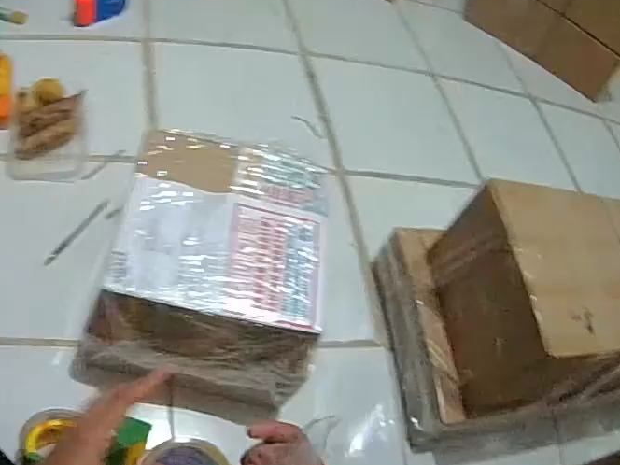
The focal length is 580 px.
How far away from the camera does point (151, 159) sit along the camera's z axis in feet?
2.080

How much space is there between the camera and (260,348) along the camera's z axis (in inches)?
22.78

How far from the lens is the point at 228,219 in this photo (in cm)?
60.4

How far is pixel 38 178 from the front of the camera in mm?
767

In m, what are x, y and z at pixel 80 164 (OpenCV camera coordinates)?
(-0.332, -0.103, 0.792)

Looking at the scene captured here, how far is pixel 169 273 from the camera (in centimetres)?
54.5

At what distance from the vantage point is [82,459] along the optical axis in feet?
1.140

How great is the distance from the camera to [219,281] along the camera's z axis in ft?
1.840

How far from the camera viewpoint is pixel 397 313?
798mm

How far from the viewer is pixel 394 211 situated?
963 millimetres
